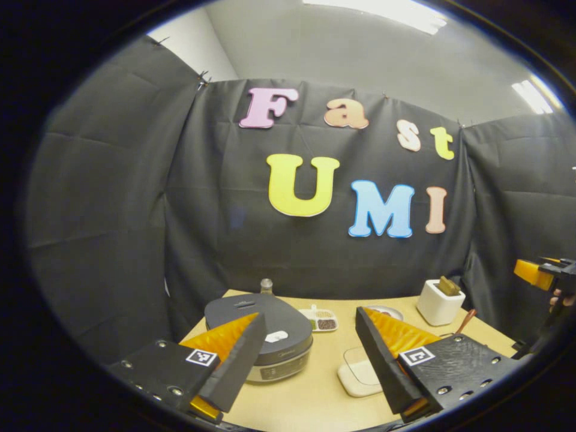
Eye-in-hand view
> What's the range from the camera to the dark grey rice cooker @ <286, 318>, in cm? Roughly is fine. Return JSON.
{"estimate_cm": 44}
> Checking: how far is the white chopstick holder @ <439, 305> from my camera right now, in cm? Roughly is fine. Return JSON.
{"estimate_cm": 50}
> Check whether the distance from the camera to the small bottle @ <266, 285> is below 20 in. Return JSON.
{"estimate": false}
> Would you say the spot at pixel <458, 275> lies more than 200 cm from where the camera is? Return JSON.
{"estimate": false}
